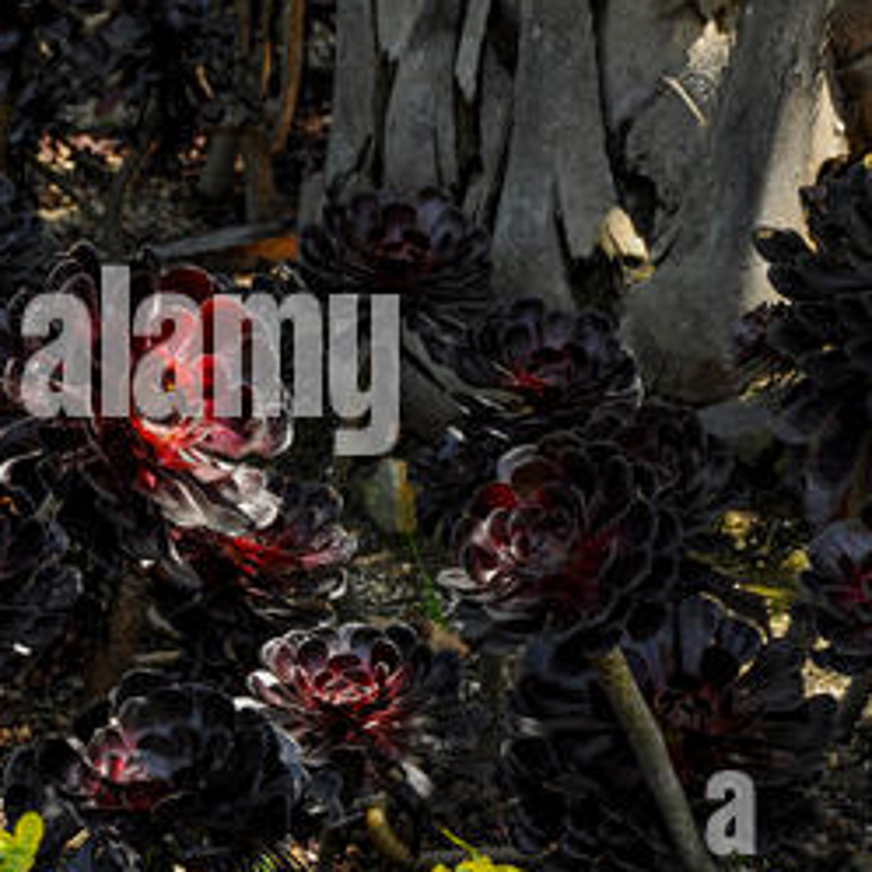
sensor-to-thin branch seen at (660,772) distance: 1.90 meters
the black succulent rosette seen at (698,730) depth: 1.98 meters
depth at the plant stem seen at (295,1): 3.52 meters
